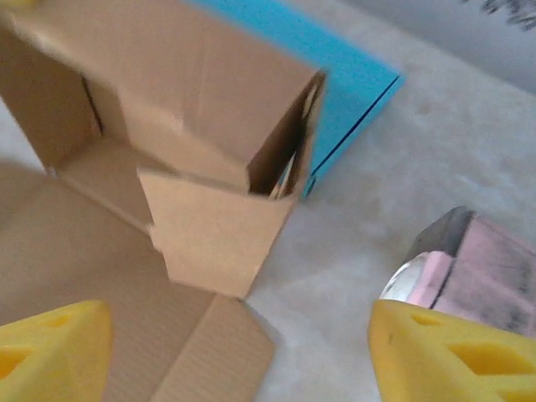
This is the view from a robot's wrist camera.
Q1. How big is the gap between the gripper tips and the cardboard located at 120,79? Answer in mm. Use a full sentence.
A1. From the end effector fingertips to the cardboard located at 120,79 it is 91 mm.

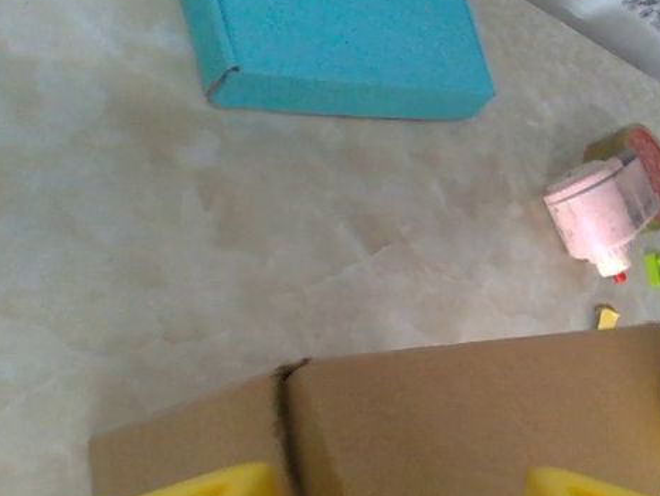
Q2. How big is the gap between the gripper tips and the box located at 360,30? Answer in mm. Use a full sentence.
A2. From the end effector fingertips to the box located at 360,30 it is 279 mm.

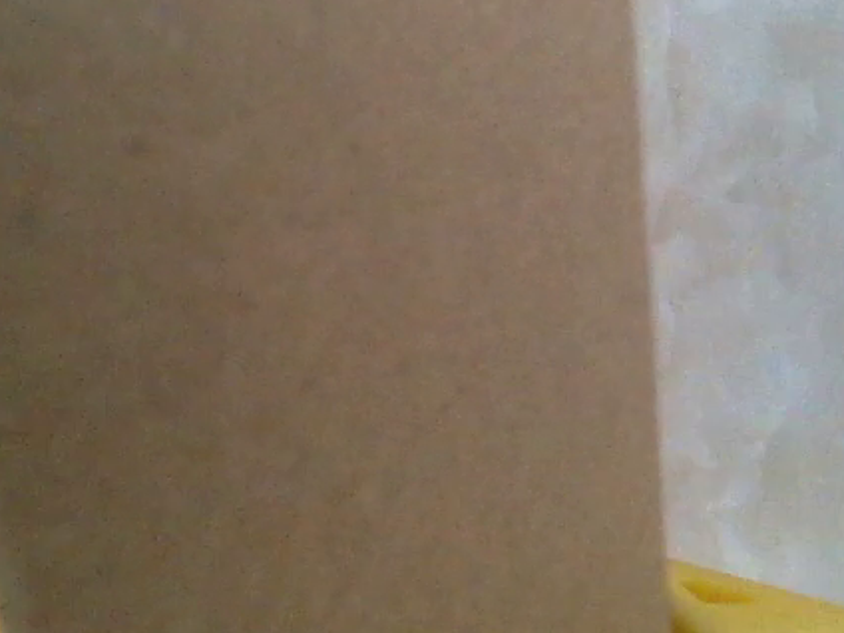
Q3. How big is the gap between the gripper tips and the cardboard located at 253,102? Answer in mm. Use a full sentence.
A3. From the end effector fingertips to the cardboard located at 253,102 it is 65 mm.

